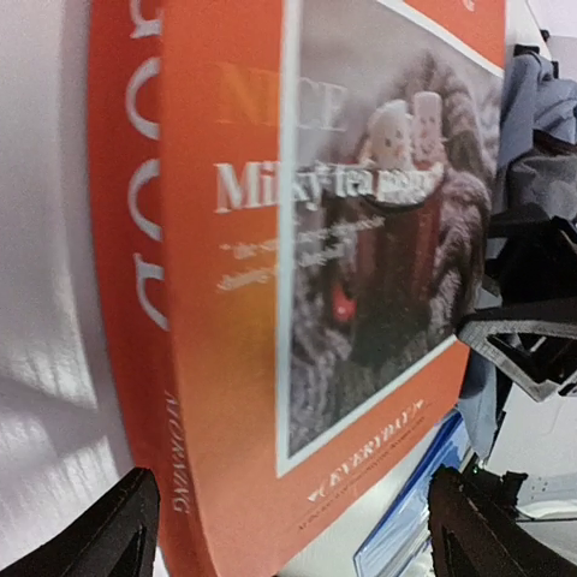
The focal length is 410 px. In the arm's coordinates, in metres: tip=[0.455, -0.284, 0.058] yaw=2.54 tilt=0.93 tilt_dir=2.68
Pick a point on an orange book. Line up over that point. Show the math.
Orange book: pixel (293, 153)
Spot straight below the gripper: (262, 467)
Offset right in the picture ≈ 0.012 m
Offset up in the picture ≈ 0.078 m
Picture right, in the arm's axes = (cos(yaw), sin(yaw)) = (cos(2.54), sin(2.54)) = (-0.824, 0.566)
Picture up, in the arm's axes = (-sin(yaw), cos(yaw)) = (-0.566, -0.824)
Move = offset right * picture right + offset up * picture up = 0.012 * (-0.824, 0.566) + 0.078 * (-0.566, -0.824) = (-0.054, -0.057) m
New position = tip + move = (0.455, -0.284) + (-0.054, -0.057) = (0.401, -0.341) m
Distance to move = sqrt((-0.054)^2 + (-0.057)^2) = 0.079 m
Lined up before the move (within 0.02 m)? 0.079 >= 0.02, so no
